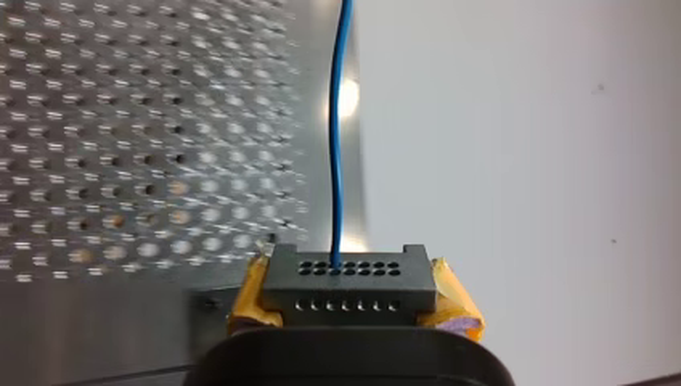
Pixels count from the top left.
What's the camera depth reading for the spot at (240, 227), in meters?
0.335 m
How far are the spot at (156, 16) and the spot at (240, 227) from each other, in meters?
0.153 m
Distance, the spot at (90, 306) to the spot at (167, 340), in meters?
0.052 m
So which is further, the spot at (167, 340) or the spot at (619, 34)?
the spot at (619, 34)
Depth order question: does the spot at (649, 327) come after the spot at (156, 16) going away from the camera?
yes
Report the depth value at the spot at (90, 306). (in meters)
0.306 m
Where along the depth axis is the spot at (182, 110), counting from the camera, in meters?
0.329 m
